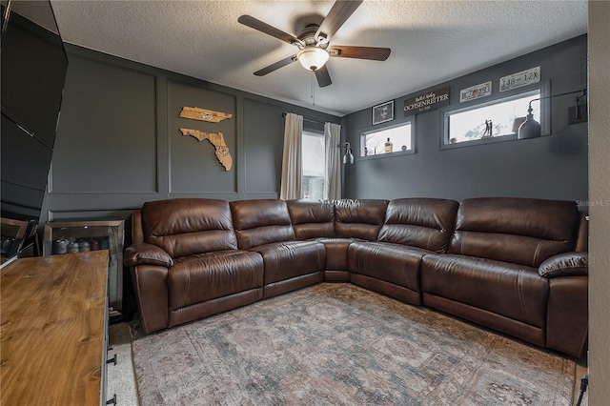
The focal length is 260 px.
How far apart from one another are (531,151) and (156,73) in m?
4.25

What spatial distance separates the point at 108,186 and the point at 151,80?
1310 millimetres

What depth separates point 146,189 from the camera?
3029 mm

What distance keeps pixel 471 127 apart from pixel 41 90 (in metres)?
4.01

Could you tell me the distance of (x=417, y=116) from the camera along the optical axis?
375cm

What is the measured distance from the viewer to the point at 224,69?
3072mm

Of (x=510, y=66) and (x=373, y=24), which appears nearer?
(x=373, y=24)

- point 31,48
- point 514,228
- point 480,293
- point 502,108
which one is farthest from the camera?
point 502,108

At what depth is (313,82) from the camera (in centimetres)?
347

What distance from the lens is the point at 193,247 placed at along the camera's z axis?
8.95 ft

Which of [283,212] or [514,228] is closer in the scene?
[514,228]

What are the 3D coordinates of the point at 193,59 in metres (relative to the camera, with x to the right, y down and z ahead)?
(-1.22, -1.58, 2.85)

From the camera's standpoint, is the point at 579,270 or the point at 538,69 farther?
the point at 538,69

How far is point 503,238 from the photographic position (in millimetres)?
2490

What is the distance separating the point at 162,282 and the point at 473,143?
3.65 m

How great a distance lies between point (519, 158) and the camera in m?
2.83

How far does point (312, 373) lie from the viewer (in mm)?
1592

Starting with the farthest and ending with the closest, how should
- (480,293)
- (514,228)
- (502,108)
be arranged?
(502,108), (514,228), (480,293)

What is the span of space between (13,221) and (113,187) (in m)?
1.73

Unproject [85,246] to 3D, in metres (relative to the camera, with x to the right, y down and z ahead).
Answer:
(-2.02, 0.40, 2.38)

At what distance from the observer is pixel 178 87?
321cm

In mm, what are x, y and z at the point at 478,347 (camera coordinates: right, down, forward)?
(1245, 1033, 1854)

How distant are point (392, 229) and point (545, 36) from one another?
241cm
